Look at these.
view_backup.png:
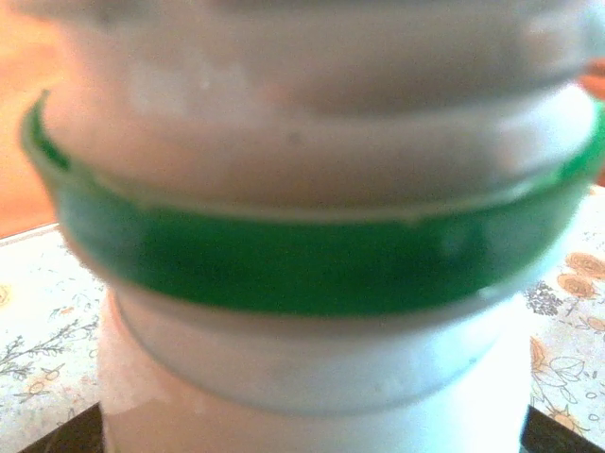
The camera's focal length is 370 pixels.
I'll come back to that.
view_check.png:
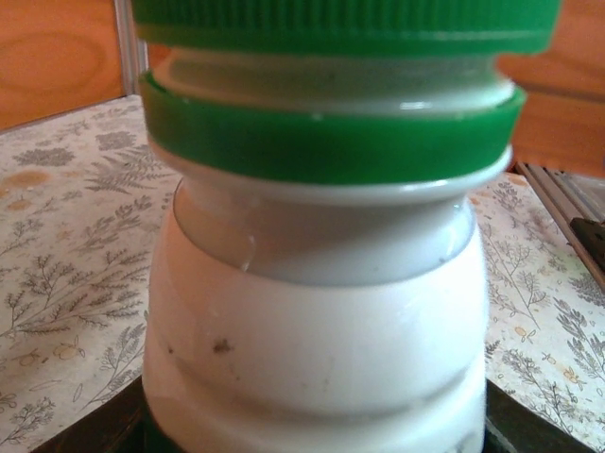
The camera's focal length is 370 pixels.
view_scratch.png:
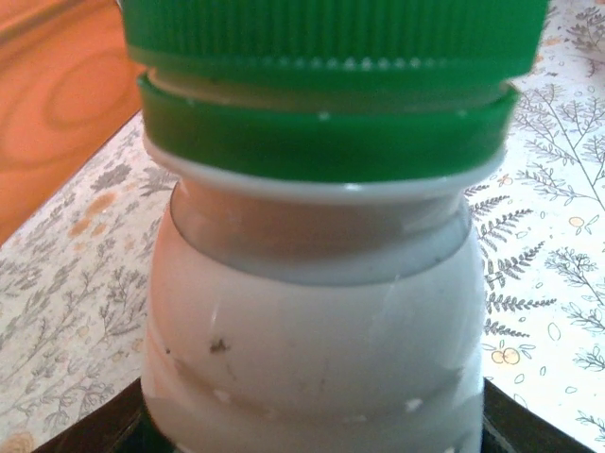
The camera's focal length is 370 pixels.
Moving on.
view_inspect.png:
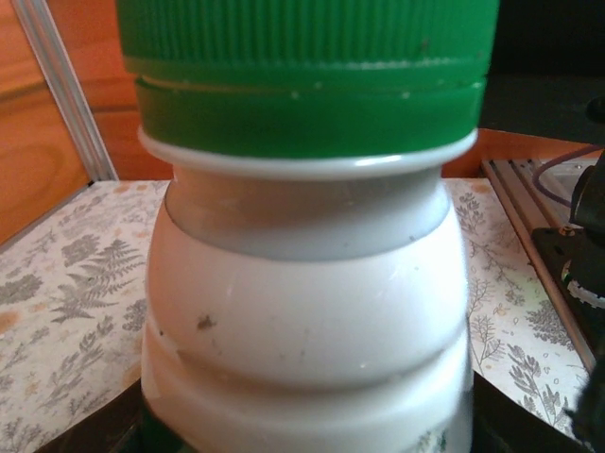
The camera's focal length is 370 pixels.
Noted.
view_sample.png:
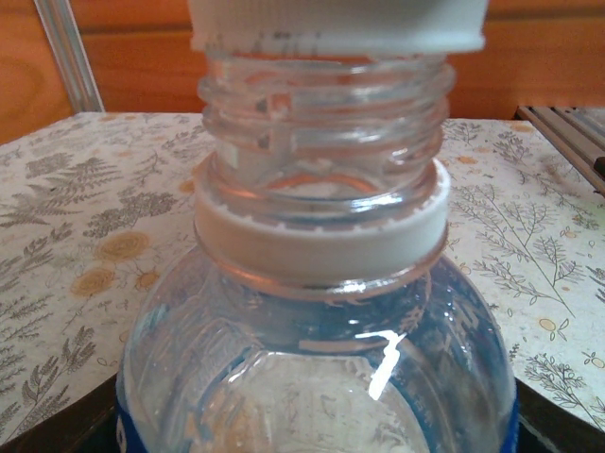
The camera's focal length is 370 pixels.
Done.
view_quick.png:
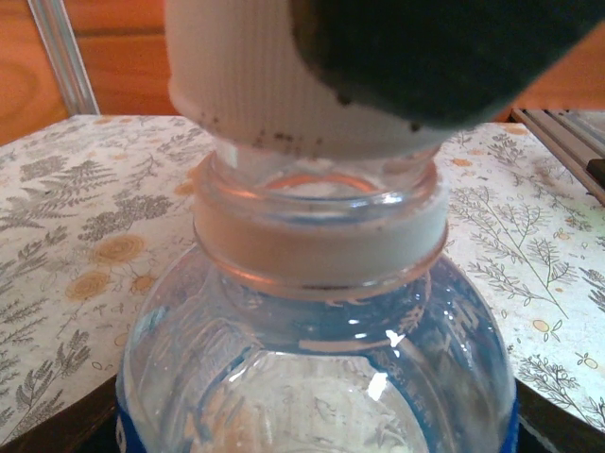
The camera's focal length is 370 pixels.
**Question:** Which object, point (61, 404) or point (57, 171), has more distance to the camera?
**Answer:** Point (57, 171).

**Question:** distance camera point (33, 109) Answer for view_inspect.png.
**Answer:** It's roughly 0.627 m from the lens.

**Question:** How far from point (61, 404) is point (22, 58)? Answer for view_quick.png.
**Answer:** approx 0.623 m

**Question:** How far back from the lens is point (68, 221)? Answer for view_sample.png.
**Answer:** Depth: 0.320 m.

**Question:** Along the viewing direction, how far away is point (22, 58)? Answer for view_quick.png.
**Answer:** About 0.576 m from the camera.

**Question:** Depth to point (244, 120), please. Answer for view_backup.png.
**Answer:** Somewhere near 0.199 m.

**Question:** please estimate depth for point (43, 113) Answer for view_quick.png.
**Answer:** It's about 0.622 m away.

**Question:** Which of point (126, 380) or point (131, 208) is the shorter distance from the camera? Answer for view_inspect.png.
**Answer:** Point (126, 380) is closest.

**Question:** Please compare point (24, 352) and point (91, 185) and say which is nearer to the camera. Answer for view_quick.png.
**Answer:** Going with point (24, 352).

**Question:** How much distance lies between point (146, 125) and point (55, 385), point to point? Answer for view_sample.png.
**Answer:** Close to 0.447 m.

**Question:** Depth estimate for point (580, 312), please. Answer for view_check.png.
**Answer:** That's 0.313 m.

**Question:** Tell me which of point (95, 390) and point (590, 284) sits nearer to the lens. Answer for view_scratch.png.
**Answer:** Pretty sure it's point (590, 284).

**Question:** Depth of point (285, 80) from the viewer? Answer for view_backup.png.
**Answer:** 0.201 m.

